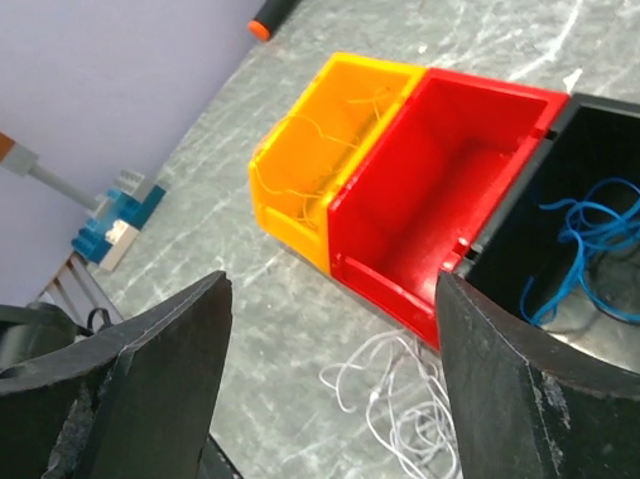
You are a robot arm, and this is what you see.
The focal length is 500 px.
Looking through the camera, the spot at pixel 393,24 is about 0.58 meters away.
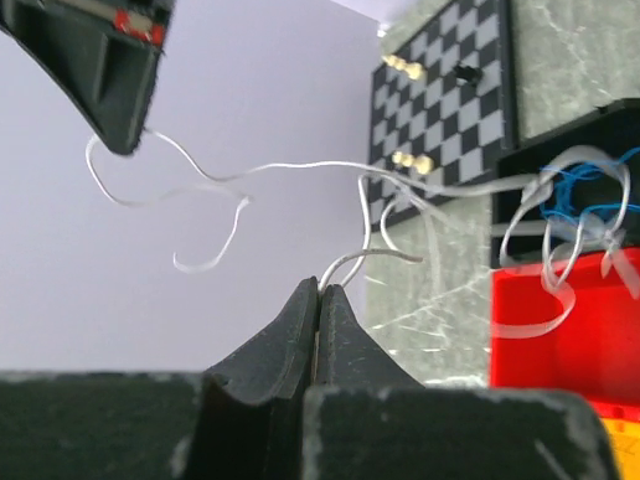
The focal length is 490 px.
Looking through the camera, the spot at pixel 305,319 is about 0.11 meters away.
